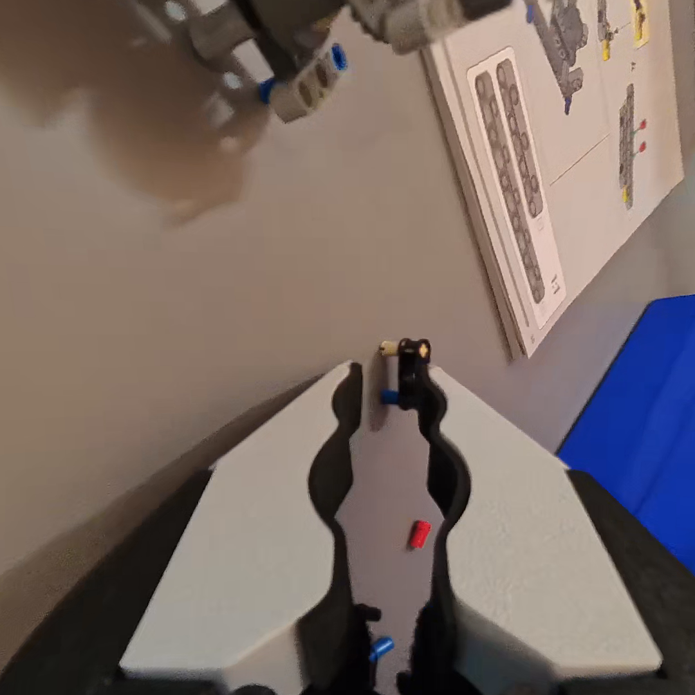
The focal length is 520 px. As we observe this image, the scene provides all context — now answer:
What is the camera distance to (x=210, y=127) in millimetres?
134

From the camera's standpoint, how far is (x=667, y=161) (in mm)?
300

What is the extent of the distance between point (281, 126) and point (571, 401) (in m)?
0.191

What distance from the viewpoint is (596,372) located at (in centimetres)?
27.0

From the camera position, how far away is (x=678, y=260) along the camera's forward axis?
33.3 centimetres

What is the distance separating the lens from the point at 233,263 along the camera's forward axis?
0.456 feet

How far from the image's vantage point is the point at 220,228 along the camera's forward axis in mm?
137

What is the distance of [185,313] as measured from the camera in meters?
0.131

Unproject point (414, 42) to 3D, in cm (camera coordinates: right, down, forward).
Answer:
(1.3, -5.2, 9.9)

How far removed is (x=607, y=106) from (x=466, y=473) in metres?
0.232

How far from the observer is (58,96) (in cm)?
11.5

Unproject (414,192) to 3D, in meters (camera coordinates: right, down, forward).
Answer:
(0.023, -0.049, 0.178)

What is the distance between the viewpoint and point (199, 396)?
0.437 feet

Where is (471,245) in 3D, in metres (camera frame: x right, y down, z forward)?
(0.048, -0.036, 0.199)
